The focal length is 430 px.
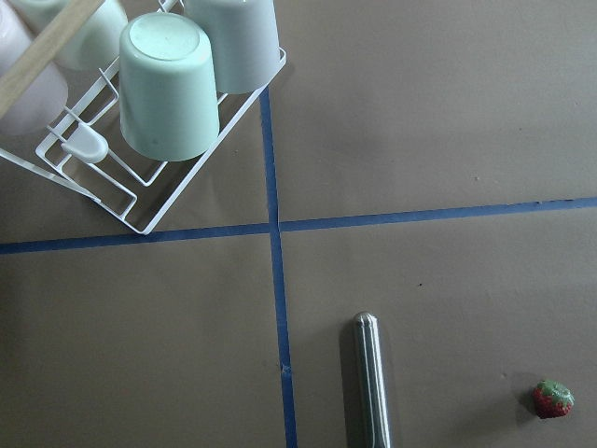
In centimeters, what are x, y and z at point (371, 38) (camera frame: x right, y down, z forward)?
(7.6, -19.5, 45.0)

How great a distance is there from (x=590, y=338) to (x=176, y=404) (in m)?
0.399

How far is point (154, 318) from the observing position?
0.405 m

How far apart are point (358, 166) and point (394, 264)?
0.103 metres

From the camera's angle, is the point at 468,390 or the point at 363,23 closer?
the point at 468,390

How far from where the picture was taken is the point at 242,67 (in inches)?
12.84

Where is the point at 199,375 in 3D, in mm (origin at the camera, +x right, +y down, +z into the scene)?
(-92, 138, 400)

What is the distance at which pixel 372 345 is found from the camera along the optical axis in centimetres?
39.3

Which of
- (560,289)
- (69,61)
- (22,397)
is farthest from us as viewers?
(560,289)

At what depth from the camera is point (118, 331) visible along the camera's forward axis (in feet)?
1.321

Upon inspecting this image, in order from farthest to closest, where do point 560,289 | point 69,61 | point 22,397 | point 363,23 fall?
point 363,23, point 560,289, point 22,397, point 69,61

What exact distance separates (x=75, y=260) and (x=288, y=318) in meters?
0.209

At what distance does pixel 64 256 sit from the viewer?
1.344 feet

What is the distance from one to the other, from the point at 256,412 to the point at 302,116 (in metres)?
0.287

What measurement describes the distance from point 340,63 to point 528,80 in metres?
0.197

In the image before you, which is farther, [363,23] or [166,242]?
[363,23]

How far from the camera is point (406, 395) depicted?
406 mm

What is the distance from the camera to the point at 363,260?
0.420 metres

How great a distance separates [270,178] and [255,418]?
0.739 ft

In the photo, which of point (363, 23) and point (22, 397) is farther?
point (363, 23)

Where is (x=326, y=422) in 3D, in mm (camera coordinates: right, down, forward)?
(26, 180, 400)

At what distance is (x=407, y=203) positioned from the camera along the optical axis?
42.9cm

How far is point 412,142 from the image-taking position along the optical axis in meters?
0.438
